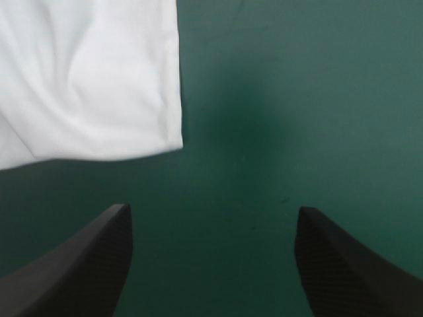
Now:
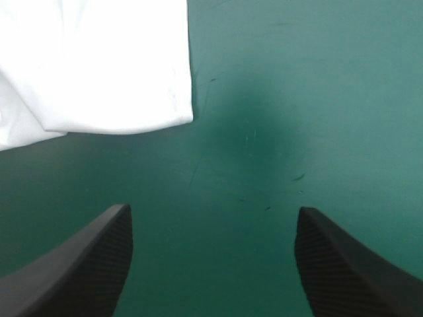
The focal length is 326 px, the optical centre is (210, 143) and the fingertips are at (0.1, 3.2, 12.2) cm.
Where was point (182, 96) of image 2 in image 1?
[172, 124]
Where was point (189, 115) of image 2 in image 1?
[179, 142]
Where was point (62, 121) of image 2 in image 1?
[51, 147]
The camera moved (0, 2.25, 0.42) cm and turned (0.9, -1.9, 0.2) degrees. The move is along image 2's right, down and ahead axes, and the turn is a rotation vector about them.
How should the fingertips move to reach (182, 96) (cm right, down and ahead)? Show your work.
In image 1: (172, 124)
Lens distortion: small
With the camera's turn undone = (172, 124) rotated by (-0.9, 1.9, -0.2) degrees = (183, 129)
Parallax in y = 129 - 96 = 33 px
Pixels from centre = 129 - 143 = -14 px
Depth = (focal length * move down - pixels from centre * move ahead) / parallax = (326 * 2.25 - (-14) * 0.42) / 33 = (733.5 - (-5.88)) / 33 = 739.38 / 33 = 22.4 cm
Right of the camera = (x - centre x) * depth / focal length = (182 - 210) * 22.4 / 326 = -1.9 cm
Down from the camera = (y - centre y) * depth / focal length = (96 - 143) * 22.4 / 326 = -3.2 cm
From the fingertips = (right, down, depth) - fingertips = (-1.9, -3.2, 22.4) - (0.1, 3.2, 12.2) = (-2.0, -6.4, 10.2) cm
Between the fingers? no
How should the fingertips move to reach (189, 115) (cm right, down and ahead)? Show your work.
In image 1: (179, 142)
Lens distortion: small
With the camera's turn undone = (179, 142) rotated by (-0.9, 1.9, -0.2) degrees = (190, 147)
Parallax in y = 147 - 115 = 32 px
Pixels from centre = 147 - 143 = 4 px
Depth = (focal length * move down - pixels from centre * move ahead) / parallax = (326 * 2.25 - 4 * 0.42) / 32 = (733.5 - 1.68) / 32 = 731.82 / 32 = 22.9 cm
Right of the camera = (x - centre x) * depth / focal length = (189 - 210) * 22.9 / 326 = -1.5 cm
Down from the camera = (y - centre y) * depth / focal length = (115 - 143) * 22.9 / 326 = -2.0 cm
From the fingertips = (right, down, depth) - fingertips = (-1.5, -2.0, 22.9) - (0.1, 3.2, 12.2) = (-1.6, -5.2, 10.7) cm
Between the fingers? no
